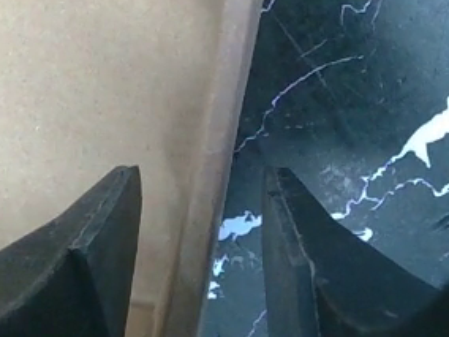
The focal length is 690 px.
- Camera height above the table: 7 inches
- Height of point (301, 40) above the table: 0 inches
